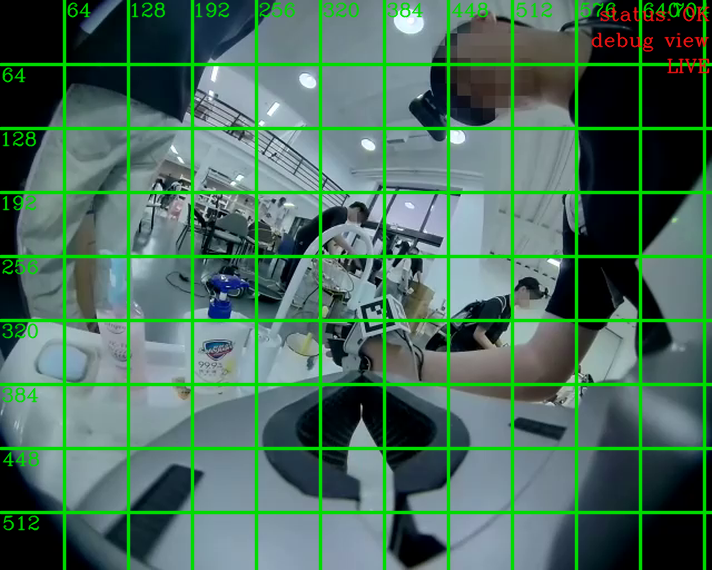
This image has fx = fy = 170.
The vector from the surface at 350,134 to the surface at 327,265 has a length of 18 feet.
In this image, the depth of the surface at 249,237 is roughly 8 feet.
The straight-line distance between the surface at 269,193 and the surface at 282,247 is 12 feet.
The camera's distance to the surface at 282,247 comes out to 8 feet.
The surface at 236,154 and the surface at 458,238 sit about 22 feet from each other.
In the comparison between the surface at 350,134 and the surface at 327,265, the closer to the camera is the surface at 327,265.
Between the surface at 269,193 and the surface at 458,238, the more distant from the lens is the surface at 269,193.
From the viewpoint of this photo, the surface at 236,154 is 11 feet away.
